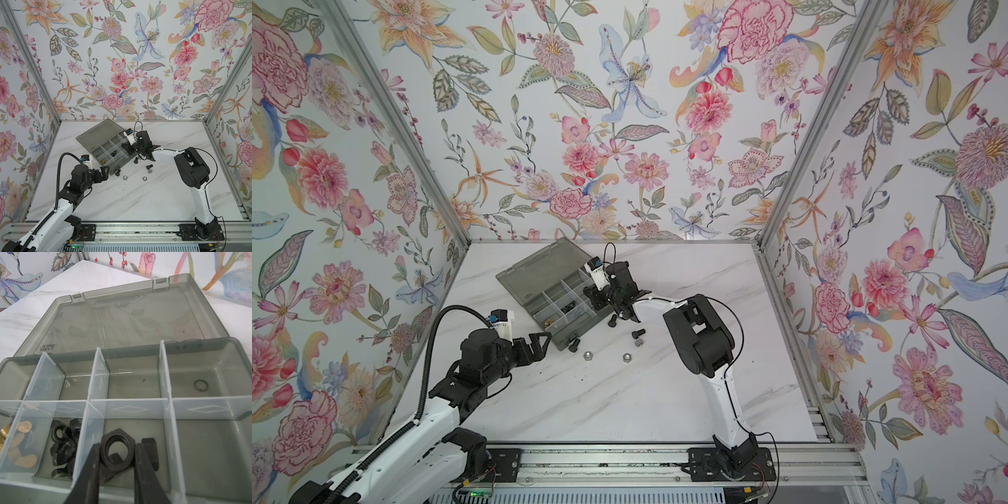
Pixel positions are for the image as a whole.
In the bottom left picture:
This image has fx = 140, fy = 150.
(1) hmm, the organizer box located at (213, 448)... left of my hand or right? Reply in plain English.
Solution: Relative to my fingers, the organizer box located at (213, 448) is on my right.
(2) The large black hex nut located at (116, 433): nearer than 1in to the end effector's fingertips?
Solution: yes
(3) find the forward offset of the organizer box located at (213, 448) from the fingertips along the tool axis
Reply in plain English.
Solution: Measured along the approach axis, the fingertips are short of the organizer box located at (213, 448) by 1.1in.
